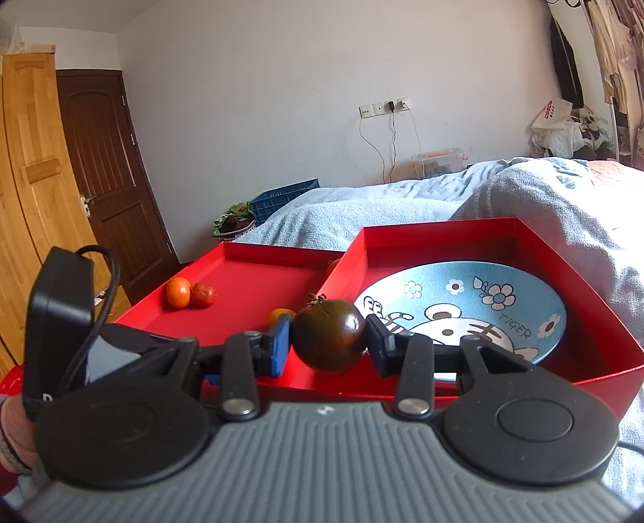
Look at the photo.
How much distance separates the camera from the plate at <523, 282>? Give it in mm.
Roughly 270 millimetres from the viewpoint.

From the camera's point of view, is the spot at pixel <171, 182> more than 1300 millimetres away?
yes

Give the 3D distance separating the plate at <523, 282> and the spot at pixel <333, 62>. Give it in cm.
My estimate is 204.9 centimetres.

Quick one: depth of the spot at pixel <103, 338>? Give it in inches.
Depth: 6.4 inches.

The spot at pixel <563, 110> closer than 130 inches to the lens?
yes

